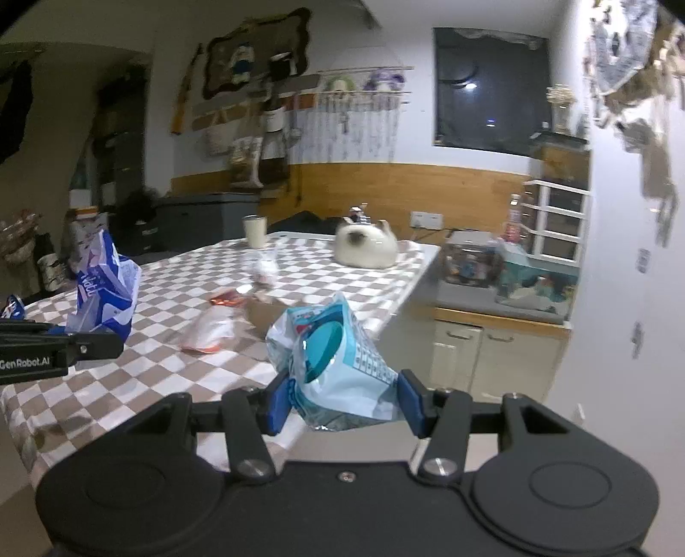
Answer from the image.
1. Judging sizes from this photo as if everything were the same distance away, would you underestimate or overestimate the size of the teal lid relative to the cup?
Overestimate.
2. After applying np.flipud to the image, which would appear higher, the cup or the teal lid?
The teal lid.
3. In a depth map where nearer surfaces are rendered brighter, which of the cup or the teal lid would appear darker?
The cup.
